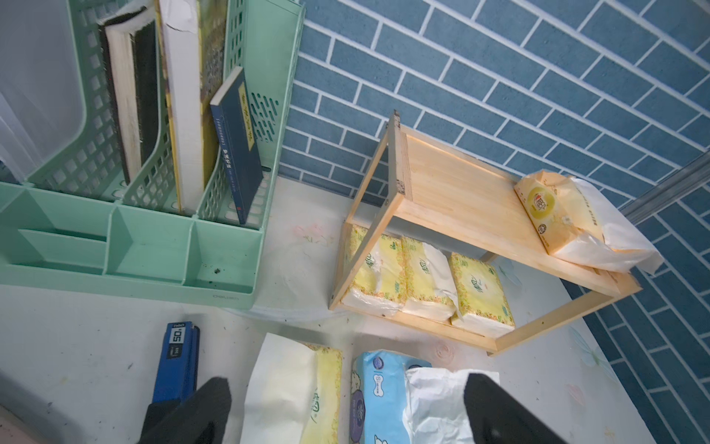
Q1. Seen from my wrist camera, is the white tissue sheet seen at (282, 383) above or below my line, and how far?
A1. down by 16.7 cm

Q2. Sideways distance, fingertips to the mint green file organizer seen at (75, 207)?
A2. left by 30.8 cm

Q3. Along the gripper's forward direction, how far do the fingertips have left to the blue-and-white cartoon tissue box seen at (378, 400)?
A3. 11.6 cm

Q4. Do we move right or left to line up with the dark blue book seen at (227, 104)?
A4. left

Q5. Approach-axis distance from fingertips to the dark blue book seen at (227, 104), please.
A5. 29.5 cm

Q6. I'd like to know the vertical offset, gripper frame, from my fingers' line to the dark blue book seen at (227, 104).
A6. up by 8.7 cm

Q7. remaining fingertip advance to the white tissue sheet seen at (282, 383)?
A7. 11.4 cm

Q8. Could you work out how far sideways the hand needs to shift to line up with the white tissue sheet seen at (282, 383)?
A8. left by 7.1 cm

